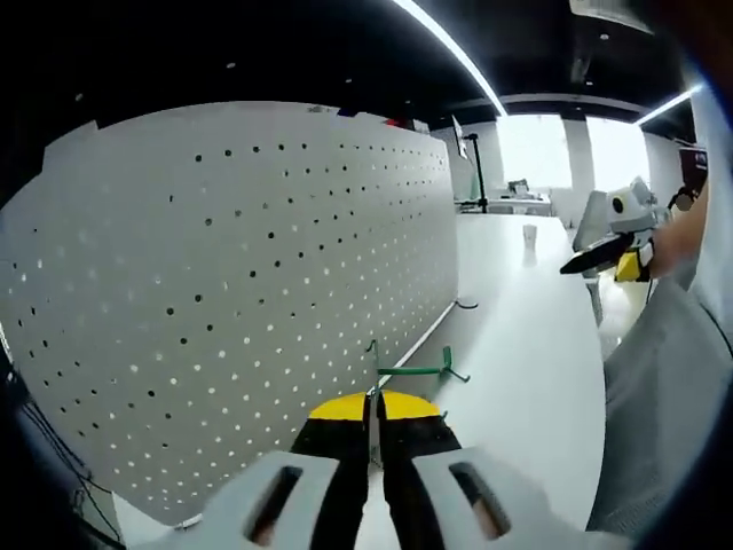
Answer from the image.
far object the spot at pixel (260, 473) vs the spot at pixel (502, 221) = The spot at pixel (502, 221).
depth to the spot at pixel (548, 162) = 389 centimetres.
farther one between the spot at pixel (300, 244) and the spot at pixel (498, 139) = The spot at pixel (498, 139).
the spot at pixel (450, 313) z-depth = 52 centimetres.
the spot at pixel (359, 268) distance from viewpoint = 29 centimetres.
